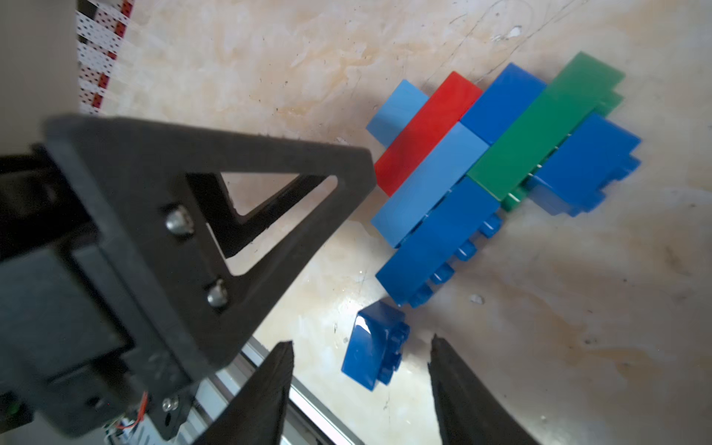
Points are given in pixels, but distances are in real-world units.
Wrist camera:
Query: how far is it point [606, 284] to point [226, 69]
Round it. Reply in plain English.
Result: Straight line: 0.33 m.
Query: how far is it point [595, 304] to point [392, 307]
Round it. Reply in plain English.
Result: Straight line: 0.10 m.
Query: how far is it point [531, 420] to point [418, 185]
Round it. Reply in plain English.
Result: Straight line: 0.12 m.
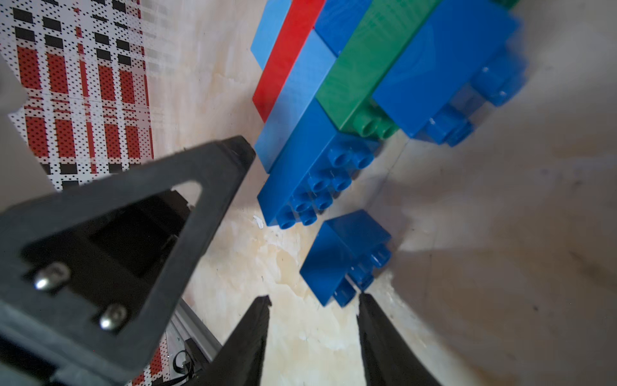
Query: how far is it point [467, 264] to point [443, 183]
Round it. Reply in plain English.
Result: Straight line: 0.03 m.
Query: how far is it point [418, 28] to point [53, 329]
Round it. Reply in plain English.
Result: Straight line: 0.14 m.
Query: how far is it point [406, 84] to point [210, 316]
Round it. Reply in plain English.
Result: Straight line: 0.34 m.
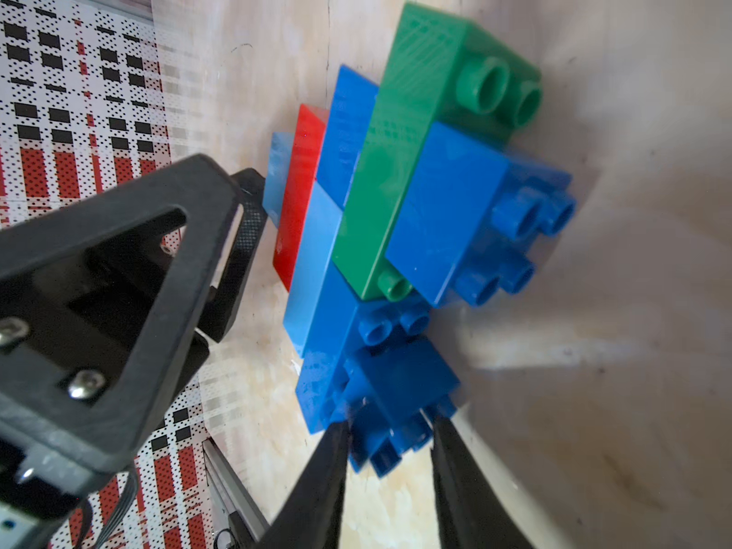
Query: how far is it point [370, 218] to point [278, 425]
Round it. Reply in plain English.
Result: Straight line: 0.22 m.
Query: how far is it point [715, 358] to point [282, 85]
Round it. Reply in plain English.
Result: Straight line: 0.21 m.
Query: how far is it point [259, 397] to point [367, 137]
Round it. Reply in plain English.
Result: Straight line: 0.26 m.
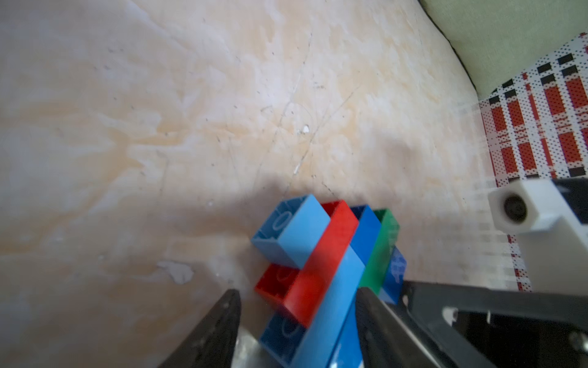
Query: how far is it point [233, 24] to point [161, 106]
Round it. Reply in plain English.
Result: Straight line: 0.08 m.
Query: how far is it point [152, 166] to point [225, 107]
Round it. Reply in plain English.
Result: Straight line: 0.05 m.
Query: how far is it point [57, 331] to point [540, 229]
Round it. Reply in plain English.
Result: Straight line: 0.26 m.
